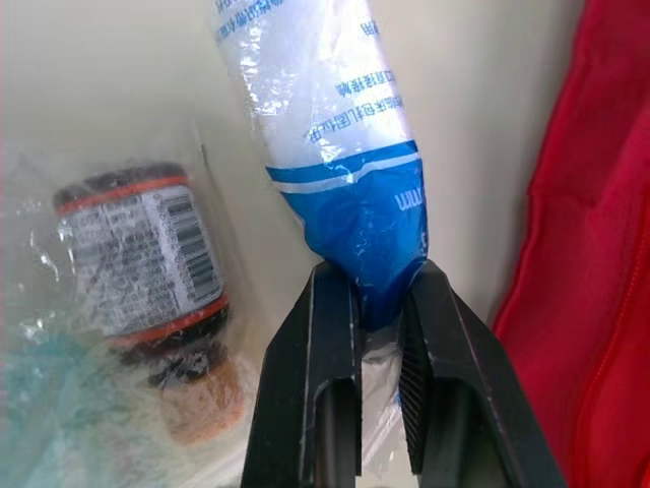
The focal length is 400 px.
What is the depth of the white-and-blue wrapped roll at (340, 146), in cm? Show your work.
True size ≈ 3.0 cm
Edges: (268, 175), (406, 121)
Size in the image = √((406 - 268)² + (175 - 121)²) = 148 px
Depth = focal length × true size / size in the image = 400 × 3.0 / 148 = 8.1 cm
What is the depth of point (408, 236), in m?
0.077
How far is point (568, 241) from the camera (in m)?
0.105
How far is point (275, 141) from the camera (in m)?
0.077
